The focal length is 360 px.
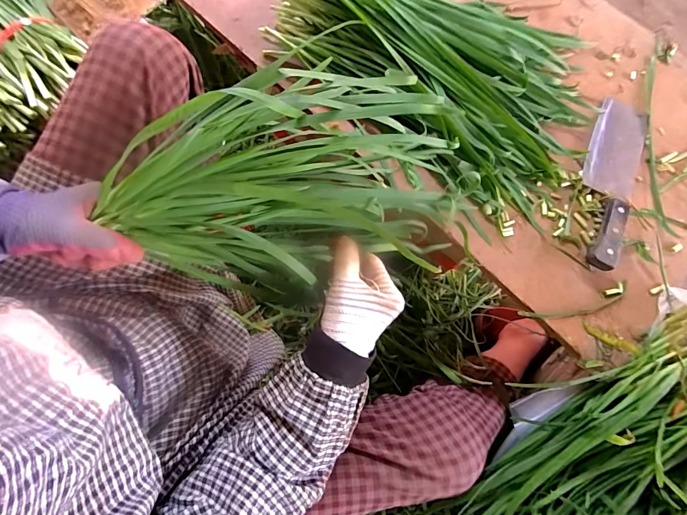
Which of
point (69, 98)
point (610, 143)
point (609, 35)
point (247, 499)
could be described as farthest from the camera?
point (609, 35)

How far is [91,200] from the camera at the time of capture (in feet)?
1.055

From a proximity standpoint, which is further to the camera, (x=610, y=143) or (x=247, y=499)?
(x=610, y=143)

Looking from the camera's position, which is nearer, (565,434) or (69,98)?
(69,98)

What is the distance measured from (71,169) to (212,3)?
34.9 cm

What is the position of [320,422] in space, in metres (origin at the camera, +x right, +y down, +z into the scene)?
(-0.020, 0.141, 0.309)

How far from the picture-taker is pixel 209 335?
19.52 inches

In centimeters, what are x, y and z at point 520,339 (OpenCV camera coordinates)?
(34.0, 15.7, 69.4)

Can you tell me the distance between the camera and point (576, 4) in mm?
594

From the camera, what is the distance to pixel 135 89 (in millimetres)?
387

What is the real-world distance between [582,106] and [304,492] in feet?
1.978

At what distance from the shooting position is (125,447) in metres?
0.284

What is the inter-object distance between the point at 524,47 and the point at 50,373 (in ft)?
2.146

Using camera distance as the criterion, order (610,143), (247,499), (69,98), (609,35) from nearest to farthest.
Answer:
(247,499) < (69,98) < (610,143) < (609,35)

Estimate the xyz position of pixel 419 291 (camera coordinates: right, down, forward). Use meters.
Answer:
(0.157, 0.071, 0.746)

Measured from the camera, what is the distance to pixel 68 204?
317 millimetres

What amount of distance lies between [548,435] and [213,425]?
0.391 metres

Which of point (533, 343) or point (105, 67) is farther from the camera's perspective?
point (533, 343)

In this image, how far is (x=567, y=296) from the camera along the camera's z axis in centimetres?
43.7

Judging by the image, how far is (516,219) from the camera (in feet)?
1.511

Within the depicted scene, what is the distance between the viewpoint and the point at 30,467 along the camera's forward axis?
15.9 cm

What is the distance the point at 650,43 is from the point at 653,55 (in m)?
0.023

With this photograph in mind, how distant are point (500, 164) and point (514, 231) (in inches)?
3.51
